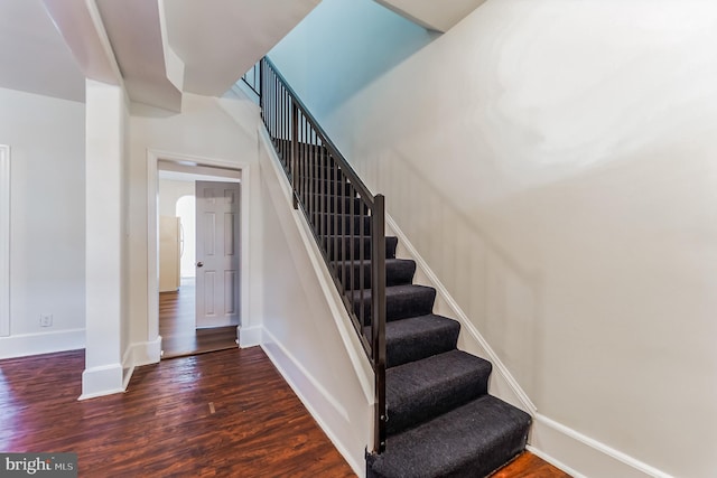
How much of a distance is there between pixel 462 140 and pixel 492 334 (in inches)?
53.8

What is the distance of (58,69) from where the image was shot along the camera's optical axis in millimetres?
2689

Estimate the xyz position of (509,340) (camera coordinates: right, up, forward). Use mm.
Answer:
(956, -647, 1927)

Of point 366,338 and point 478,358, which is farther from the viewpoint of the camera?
point 478,358

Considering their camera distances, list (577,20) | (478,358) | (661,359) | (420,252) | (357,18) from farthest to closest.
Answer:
1. (357,18)
2. (420,252)
3. (478,358)
4. (577,20)
5. (661,359)

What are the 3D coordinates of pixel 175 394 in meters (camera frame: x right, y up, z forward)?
(-1.42, -1.21, 2.35)

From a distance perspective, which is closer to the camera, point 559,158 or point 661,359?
point 661,359

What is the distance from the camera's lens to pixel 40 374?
2.66 m

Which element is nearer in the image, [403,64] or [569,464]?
[569,464]

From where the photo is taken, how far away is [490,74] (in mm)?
2016

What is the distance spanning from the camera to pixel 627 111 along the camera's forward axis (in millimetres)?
1431

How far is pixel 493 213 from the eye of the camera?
2.01 metres

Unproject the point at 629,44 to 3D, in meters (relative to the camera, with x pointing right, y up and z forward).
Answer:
(1.27, 0.92, 1.43)

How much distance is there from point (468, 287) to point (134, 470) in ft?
7.28

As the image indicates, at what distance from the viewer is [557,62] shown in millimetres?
1681

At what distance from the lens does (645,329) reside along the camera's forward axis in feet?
4.56

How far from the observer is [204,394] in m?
2.36

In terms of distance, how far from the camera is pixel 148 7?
1676mm

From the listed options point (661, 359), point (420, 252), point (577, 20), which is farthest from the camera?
point (420, 252)

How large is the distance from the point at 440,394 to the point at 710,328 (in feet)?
3.97

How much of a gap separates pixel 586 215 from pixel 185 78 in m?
3.35

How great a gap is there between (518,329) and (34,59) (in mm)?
4296

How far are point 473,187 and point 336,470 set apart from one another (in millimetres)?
1914
